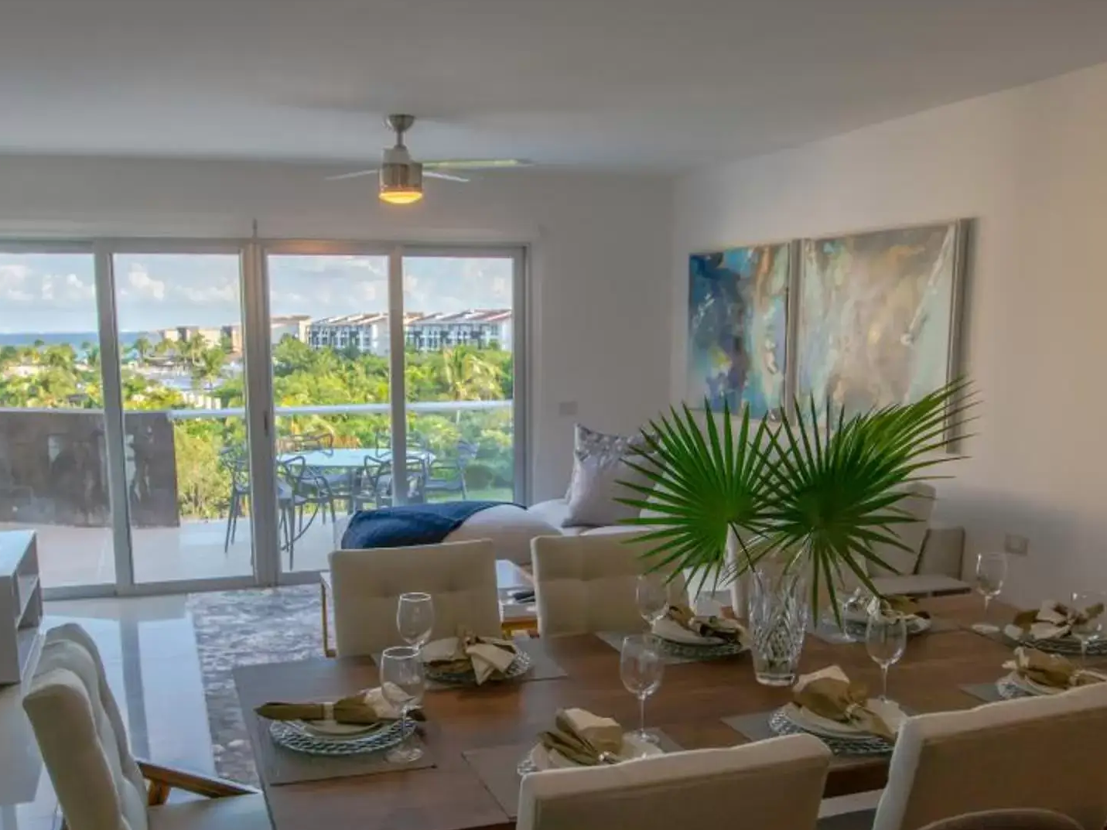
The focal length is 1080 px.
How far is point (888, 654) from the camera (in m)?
2.35
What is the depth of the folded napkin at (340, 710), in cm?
226.4
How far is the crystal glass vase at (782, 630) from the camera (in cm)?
260.9
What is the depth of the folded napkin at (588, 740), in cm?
207.4
